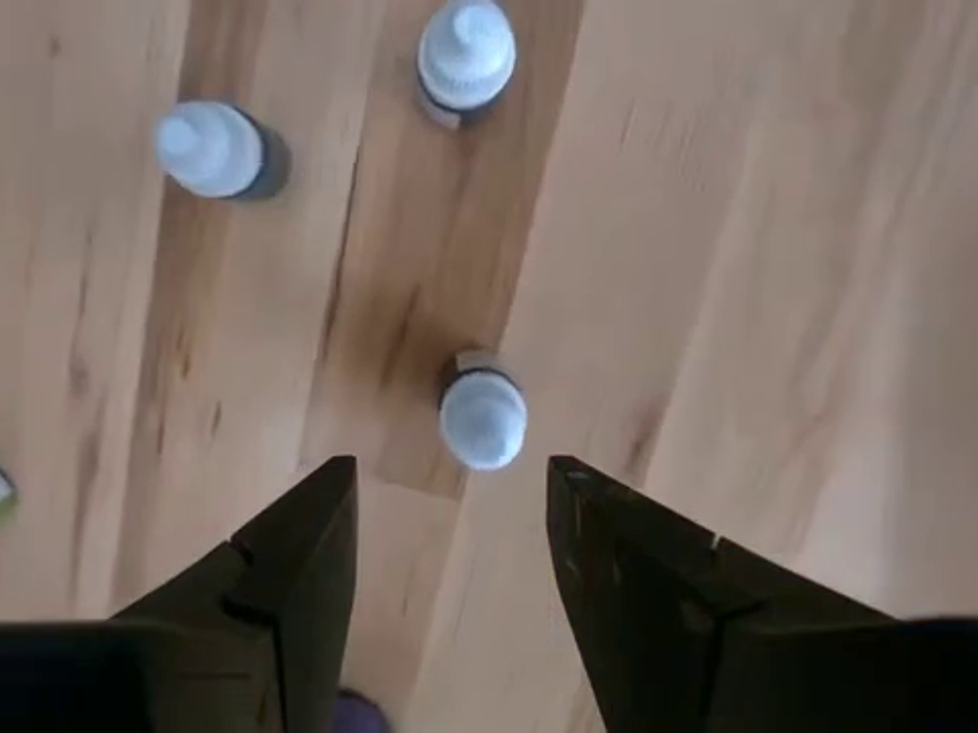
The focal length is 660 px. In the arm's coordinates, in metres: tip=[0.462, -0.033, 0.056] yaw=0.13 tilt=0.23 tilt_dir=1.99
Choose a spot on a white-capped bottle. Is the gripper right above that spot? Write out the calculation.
White-capped bottle: pixel (485, 414)
Spot straight below the gripper: (457, 457)
Error right in the image ≈ 0.005 m
Error up in the image ≈ 0.007 m
Image right, in the arm's axes = (cos(yaw), sin(yaw)) = (cos(0.13), sin(0.13)) = (0.992, 0.130)
Image up, in the arm's axes = (-sin(yaw), cos(yaw)) = (-0.130, 0.992)
Move = error right × image right + error up × image up = 0.005 × (0.992, 0.130) + 0.007 × (-0.130, 0.992) = (0.004, 0.008) m
Target = tip + move = (0.462, -0.033) + (0.004, 0.008) = (0.466, -0.025) m
Length of the move = √(0.004² + 0.008²) = 0.009 m
Lined up (within 0.02 m)? 0.009 < 0.02, so yes
